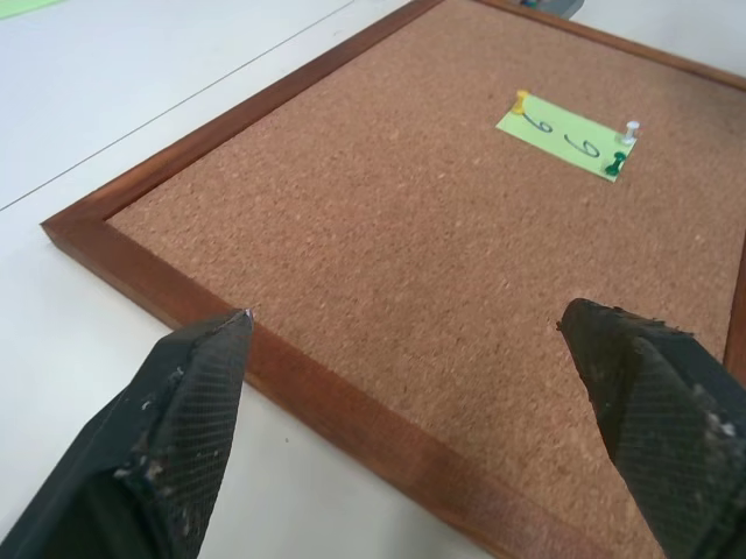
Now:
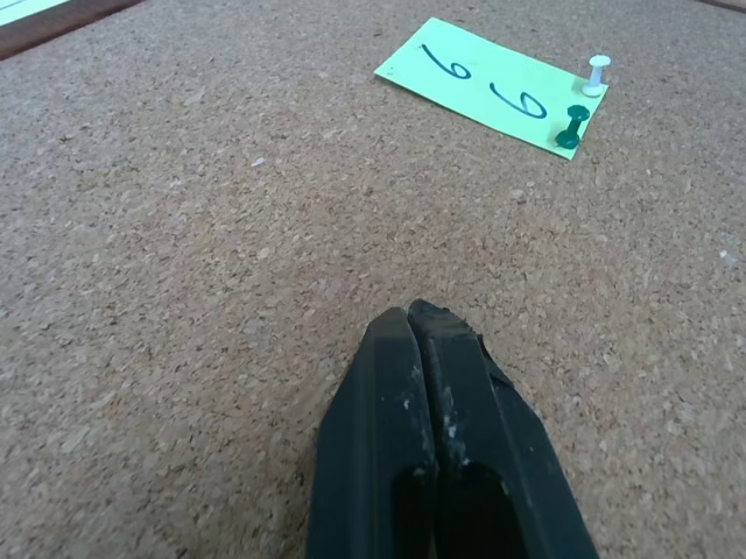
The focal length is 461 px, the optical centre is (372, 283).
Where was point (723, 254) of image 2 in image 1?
[697, 237]
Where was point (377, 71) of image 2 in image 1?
[497, 126]
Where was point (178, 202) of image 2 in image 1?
[406, 195]
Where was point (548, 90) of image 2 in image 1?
[599, 139]
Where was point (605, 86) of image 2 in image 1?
[635, 139]
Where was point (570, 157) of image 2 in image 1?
[614, 181]
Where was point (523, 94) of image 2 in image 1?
[585, 142]
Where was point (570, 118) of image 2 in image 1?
[614, 159]
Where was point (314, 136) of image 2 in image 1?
[468, 162]
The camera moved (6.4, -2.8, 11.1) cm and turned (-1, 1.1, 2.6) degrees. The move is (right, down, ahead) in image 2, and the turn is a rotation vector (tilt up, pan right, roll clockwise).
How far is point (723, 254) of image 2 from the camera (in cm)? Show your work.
Match in image 1: (697, 237)
Lens distortion: too large to triangulate
Depth by eye ≈ 12.7 cm
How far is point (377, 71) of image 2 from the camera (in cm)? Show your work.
Match in image 1: (497, 126)
Lens distortion: small
Corrected for the turn = (497, 126) rotated by (1, -1.1, -2.6) degrees = (481, 112)
Shift in x = 481 - 377 = 104 px
Pixels from centre = 481 - 372 = 109 px
Depth = (focal length × move right - pixels from centre × move ahead) / shift = (461 × 6.4 - 109 × 11.1) / 104 = (2950.4 - 1209.9) / 104 = 1740.5 / 104 = 16.7 cm
